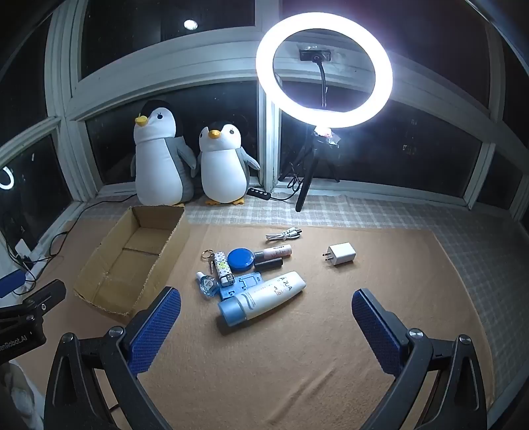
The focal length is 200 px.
Which piece, right or left, would the patterned lighter land in if the picture were sliced top to bottom at a point between the patterned lighter and the white charger plug? Answer: left
If you cut the photo vertically between the white charger plug and the blue cap at 233,312, would the blue cap at 233,312 be on the right-hand piece? Answer: no
